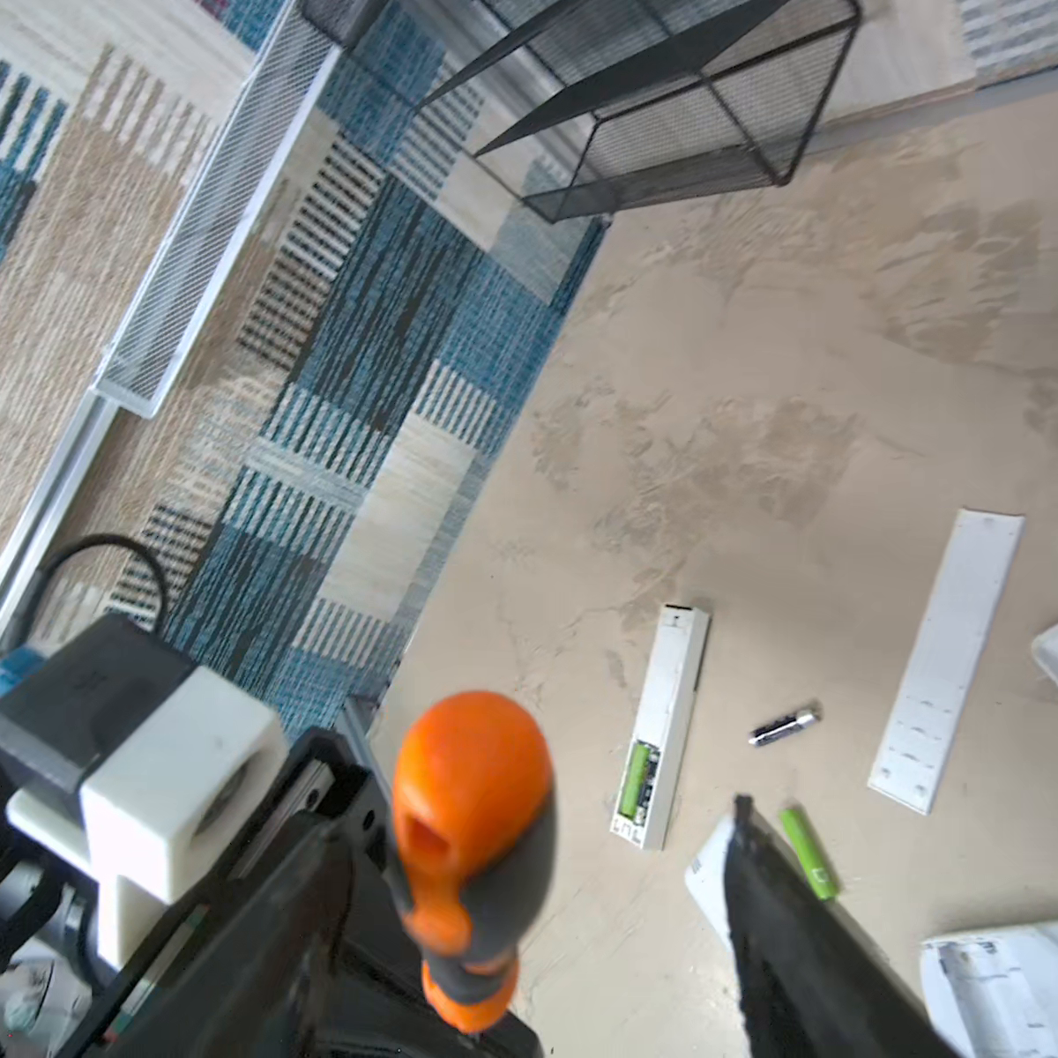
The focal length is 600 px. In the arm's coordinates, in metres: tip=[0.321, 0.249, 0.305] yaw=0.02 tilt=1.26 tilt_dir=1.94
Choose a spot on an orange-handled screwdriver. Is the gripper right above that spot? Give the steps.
Orange-handled screwdriver: pixel (475, 773)
Spot straight below the gripper: (1008, 941)
Gap right in the picture ≈ 0.026 m (measured parallel to the ground, though from here the point appears left of the landing spot)
Gap up in the picture ≈ 0.001 m
Picture right, in the arm's axes = (cos(yaw), sin(yaw)) = (cos(0.02), sin(0.02)) = (1.000, 0.020)
Picture up, in the arm's axes = (-sin(yaw), cos(yaw)) = (-0.020, 1.000)
Move = gap right × picture right + gap up × picture up = 0.026 × (1.000, 0.020) + 0.001 × (-0.020, 1.000) = (0.026, 0.002) m
Goal = tip + move = (0.321, 0.249) + (0.026, 0.002) = (0.347, 0.251) m
Length of the move = √(0.026² + 0.002²) = 0.026 m
Lined up (within 0.02 m)? 0.026 ≥ 0.02, so no
